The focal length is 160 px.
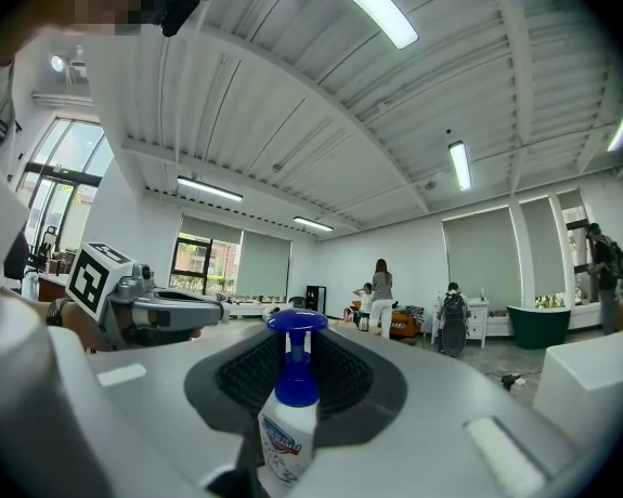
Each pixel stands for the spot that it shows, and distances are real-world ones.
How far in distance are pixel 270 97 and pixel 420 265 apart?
4.209 metres

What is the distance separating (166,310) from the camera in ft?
0.446

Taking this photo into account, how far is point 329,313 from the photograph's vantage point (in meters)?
5.166

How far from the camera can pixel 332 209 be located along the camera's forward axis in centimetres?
392.4

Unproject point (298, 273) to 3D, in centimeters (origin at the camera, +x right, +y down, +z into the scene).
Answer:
(-44.3, 84.0, 558.7)

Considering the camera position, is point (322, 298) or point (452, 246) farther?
point (322, 298)

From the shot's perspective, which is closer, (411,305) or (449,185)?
(449,185)

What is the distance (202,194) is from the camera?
3297 millimetres

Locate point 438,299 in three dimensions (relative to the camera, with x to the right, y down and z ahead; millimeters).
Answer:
(2603, 1040, 2858)

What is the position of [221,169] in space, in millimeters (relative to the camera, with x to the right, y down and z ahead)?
(-1501, -1341, 2356)

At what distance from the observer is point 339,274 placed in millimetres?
5202

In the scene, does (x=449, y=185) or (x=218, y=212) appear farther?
(x=218, y=212)

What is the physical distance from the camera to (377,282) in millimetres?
2935

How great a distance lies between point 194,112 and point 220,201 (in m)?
2.618

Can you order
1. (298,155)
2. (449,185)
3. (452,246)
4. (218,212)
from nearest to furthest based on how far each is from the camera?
(298,155), (449,185), (452,246), (218,212)

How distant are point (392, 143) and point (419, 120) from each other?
1.541 ft

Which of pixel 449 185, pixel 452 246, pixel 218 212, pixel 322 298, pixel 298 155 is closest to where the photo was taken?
pixel 298 155

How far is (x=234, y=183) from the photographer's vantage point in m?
2.513

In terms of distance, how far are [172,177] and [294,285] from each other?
180.05 inches

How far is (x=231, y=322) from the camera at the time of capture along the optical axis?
365.9 cm

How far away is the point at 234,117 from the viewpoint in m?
1.487

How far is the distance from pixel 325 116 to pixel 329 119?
69 millimetres

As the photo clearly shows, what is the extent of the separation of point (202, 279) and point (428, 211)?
19.224 ft
